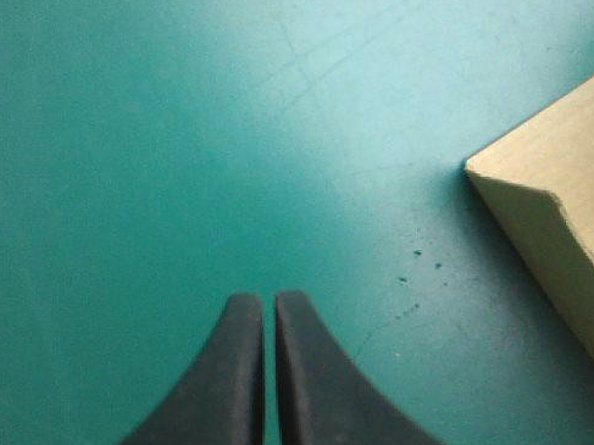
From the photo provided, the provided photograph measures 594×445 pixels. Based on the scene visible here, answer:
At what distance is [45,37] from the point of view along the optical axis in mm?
266

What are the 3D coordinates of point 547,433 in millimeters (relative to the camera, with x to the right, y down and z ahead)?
(110, 93, 285)

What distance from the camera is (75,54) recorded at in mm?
267

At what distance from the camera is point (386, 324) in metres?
0.280

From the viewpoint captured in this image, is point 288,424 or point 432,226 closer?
point 288,424

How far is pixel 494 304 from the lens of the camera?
0.279 metres

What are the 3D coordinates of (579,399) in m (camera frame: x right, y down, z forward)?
(0.124, 0.077, 0.283)

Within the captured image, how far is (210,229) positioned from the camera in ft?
0.904

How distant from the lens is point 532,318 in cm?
28.0

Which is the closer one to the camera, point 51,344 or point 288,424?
point 288,424

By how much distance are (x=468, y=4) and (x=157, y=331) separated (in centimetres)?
20.2

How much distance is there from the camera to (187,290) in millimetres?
278

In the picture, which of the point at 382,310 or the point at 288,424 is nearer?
the point at 288,424

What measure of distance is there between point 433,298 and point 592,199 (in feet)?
0.264

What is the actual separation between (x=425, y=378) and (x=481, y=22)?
160 mm

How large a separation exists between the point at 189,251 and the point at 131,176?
0.044 metres

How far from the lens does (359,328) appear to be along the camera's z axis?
28.0cm

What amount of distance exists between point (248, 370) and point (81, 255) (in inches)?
8.25

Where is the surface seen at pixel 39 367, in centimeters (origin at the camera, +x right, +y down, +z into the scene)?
(-12.0, 6.7, 28.2)

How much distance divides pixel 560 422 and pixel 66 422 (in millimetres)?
223

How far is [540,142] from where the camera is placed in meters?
0.271
